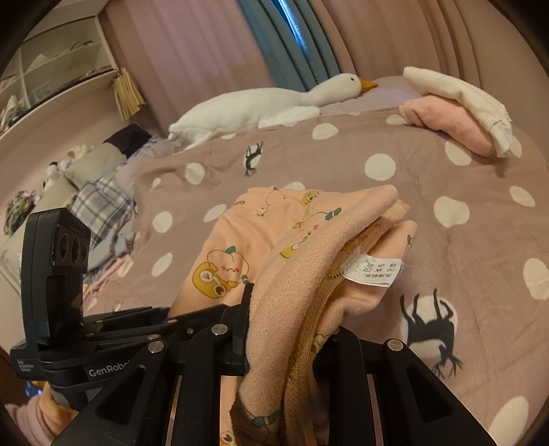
Looking at this photo, is the spot at pixel (318, 300) or the spot at pixel (130, 91) farther from where the picture was taken?
The spot at pixel (130, 91).
How far off is the spot at pixel (308, 251) from whoever took this picture, in inches?
3.3 in.
Judging by depth only, is the spot at pixel (193, 212) nearer to the viewer than the spot at pixel (295, 388)? (Y/N)
N.
Which one's further back, the spot at pixel (241, 231) or the spot at pixel (162, 219)?
The spot at pixel (162, 219).
What's the distance between the spot at pixel (130, 91) and the spot at pixel (308, 251), in inches?
70.9 in.
